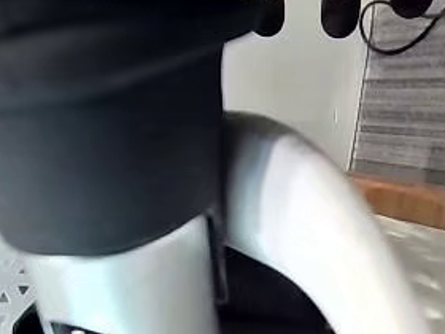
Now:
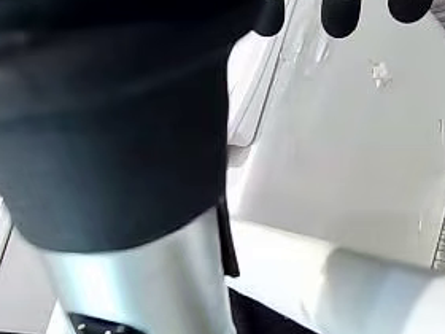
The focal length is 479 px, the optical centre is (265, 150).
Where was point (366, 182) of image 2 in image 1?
[277, 80]
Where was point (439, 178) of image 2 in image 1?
[350, 72]
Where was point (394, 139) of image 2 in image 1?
[301, 35]
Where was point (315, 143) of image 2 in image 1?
hidden
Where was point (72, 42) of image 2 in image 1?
on the gripper
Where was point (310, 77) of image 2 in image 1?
out of view
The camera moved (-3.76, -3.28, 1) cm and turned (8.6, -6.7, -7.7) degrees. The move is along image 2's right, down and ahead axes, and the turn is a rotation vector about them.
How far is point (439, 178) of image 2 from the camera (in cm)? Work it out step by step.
Same point in image 1: (350, 72)
Lens distortion: small
With the camera's turn undone = (350, 72) rotated by (-8.6, 6.7, 7.7) degrees = (413, 159)
Disparity in x = 413 − 439 = -26 px
Pixels from centre = 413 − 265 = 148 px
Depth = (focal length × move right − pixels from centre × move ahead) ÷ disparity = (479 × (-3.76) − 148 × 1) ÷ (-26) = (-1801.04 − 148) ÷ (-26) = -1949.04 ÷ (-26) = 75.0 cm
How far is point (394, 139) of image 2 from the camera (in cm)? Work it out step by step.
Same point in image 1: (301, 35)
Lens distortion: small
With the camera's turn undone = (301, 35) rotated by (-8.6, 6.7, 7.7) degrees = (367, 117)
Disparity in x = 367 − 394 = -27 px
Pixels from centre = 367 − 265 = 102 px
Depth = (focal length × move right − pixels from centre × move ahead) ÷ disparity = (479 × (-3.76) − 102 × 1) ÷ (-27) = (-1801.04 − 102) ÷ (-27) = -1903.04 ÷ (-27) = 70.5 cm
